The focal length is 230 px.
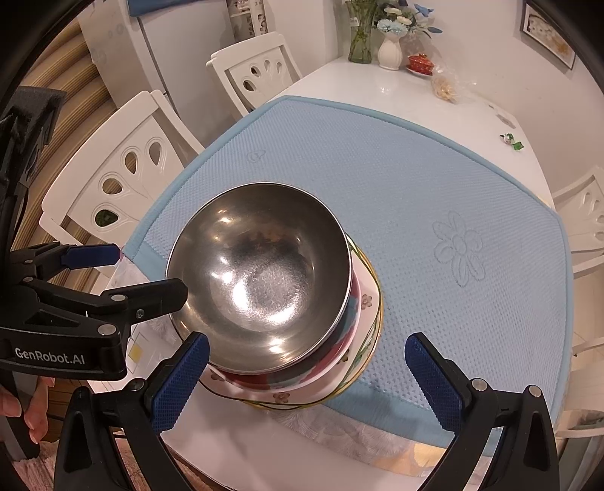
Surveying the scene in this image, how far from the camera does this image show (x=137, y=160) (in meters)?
0.320

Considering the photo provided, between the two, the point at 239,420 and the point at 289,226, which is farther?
the point at 239,420

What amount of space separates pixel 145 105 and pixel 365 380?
0.561 meters

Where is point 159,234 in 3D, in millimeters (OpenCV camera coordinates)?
(-195, -41, 271)

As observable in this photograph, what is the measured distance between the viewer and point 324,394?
0.141 meters

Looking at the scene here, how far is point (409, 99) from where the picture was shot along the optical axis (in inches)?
17.70

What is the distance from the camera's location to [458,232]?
0.258m

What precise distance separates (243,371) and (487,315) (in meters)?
0.272

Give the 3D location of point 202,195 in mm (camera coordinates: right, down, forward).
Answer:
(-144, -100, 302)

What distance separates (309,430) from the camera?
6.75 inches

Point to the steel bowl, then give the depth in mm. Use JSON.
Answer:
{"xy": [261, 276], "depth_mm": 137}

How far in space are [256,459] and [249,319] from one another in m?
0.176

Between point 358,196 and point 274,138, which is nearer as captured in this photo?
point 358,196

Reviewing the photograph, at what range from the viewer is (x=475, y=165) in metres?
0.319

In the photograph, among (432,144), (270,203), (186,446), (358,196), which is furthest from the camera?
(432,144)

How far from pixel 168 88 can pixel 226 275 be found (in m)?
0.982

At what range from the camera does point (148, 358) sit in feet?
0.676

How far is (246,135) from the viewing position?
368 millimetres
